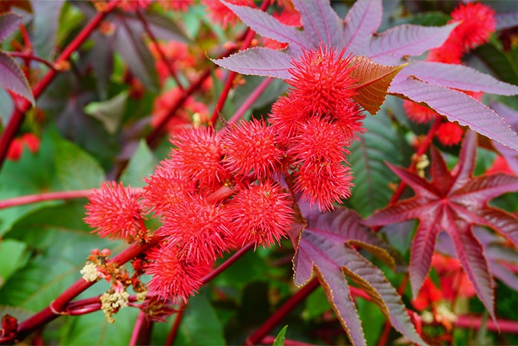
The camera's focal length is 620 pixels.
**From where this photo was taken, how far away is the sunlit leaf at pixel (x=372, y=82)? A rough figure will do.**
That's 258 mm.

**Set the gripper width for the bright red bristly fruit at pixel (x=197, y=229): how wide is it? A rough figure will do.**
27 mm, roughly.

